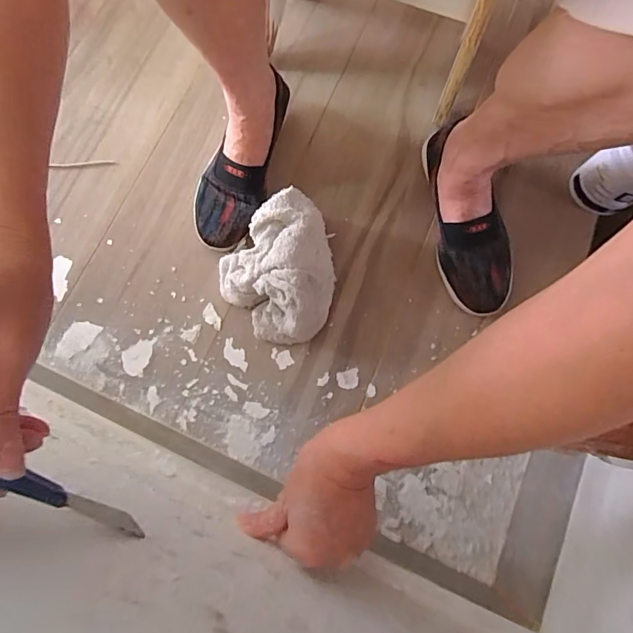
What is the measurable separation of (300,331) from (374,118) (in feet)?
1.126

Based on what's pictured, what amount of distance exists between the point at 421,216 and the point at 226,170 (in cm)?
27.0

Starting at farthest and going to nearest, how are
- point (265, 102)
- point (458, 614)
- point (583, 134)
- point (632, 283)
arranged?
1. point (265, 102)
2. point (458, 614)
3. point (583, 134)
4. point (632, 283)

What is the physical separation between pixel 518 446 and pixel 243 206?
0.416 meters

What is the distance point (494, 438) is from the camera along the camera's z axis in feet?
0.797

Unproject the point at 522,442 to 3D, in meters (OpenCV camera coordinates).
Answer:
(0.104, 0.063, 0.237)

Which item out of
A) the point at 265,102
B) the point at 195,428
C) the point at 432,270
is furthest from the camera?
the point at 432,270

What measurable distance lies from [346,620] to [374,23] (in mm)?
739

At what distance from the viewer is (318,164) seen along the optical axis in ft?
1.982

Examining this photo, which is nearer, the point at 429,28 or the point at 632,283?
the point at 632,283

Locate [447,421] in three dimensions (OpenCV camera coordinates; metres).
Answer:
(0.073, 0.058, 0.261)

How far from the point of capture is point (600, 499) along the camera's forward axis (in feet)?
1.425

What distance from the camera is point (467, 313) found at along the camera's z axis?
0.564 metres

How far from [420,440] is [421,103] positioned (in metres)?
0.524

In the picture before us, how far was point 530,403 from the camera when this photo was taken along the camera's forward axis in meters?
0.218

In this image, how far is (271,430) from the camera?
53.2cm

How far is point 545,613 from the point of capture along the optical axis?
429mm

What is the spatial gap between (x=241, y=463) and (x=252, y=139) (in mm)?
385

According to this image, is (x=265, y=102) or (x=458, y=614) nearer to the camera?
(x=458, y=614)

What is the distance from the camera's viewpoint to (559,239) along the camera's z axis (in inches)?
23.71

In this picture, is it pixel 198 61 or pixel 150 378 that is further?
pixel 198 61

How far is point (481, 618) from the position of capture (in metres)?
0.414

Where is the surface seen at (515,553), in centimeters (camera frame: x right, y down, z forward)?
(20.7, 24.5, 50.1)
